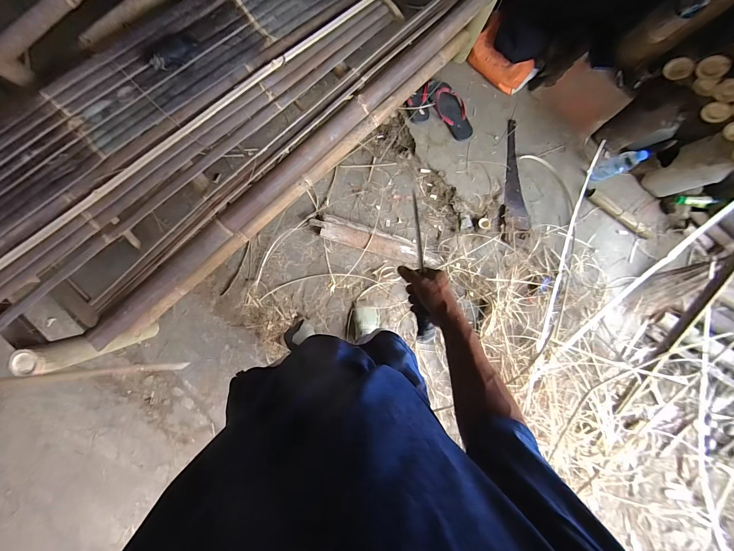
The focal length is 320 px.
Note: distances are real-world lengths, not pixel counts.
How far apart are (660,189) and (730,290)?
19.41 inches

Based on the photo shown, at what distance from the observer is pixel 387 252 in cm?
124.9

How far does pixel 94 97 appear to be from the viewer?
2.719 feet

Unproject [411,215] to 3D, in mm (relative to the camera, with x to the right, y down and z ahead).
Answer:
(178, -241, 1292)

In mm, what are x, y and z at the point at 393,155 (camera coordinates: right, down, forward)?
(107, -475, 1283)

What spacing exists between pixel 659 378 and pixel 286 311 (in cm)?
146.6

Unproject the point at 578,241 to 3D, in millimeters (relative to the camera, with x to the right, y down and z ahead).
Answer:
(826, -132, 1260)

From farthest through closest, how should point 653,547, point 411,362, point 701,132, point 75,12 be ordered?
point 653,547, point 701,132, point 75,12, point 411,362

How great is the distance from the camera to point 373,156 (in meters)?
1.28

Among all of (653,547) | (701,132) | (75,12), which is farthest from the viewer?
(653,547)

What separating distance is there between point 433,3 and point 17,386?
1914 millimetres

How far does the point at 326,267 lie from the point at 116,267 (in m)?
0.73

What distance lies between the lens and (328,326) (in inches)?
50.26

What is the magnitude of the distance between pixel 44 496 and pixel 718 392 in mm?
2531

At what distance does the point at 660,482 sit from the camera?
4.079 ft

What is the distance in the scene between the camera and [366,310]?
125.1cm

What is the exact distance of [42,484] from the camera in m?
1.19

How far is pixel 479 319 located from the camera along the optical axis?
4.105 ft

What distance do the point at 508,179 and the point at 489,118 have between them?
25.0 centimetres

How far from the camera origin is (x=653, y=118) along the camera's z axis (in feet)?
3.53

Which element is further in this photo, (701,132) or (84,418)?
(84,418)

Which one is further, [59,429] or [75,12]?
[59,429]

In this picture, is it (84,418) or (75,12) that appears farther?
(84,418)
